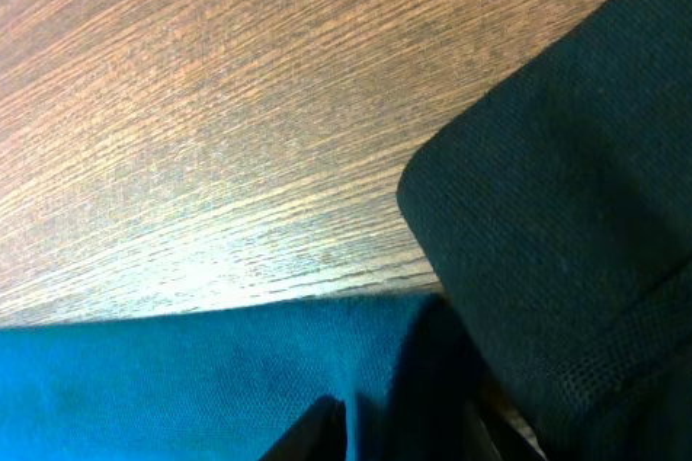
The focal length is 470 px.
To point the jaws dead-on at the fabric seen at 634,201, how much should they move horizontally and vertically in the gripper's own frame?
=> The in-plane displacement from the gripper axis to the fabric seen at 634,201 amounts to 0.044 m to the right and 0.042 m up.
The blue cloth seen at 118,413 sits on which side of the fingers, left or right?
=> The blue cloth lies to the gripper's left.
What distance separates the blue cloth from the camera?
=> The blue cloth lies at roughly 0.157 m from the camera.
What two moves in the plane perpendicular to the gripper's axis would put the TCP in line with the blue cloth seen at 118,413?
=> The alignment correction needed for the blue cloth seen at 118,413 in the gripper's frame is 0.096 m to the left and 0.046 m down.
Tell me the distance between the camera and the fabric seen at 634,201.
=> The z-distance from the camera to the fabric seen at 634,201 is 0.089 m.
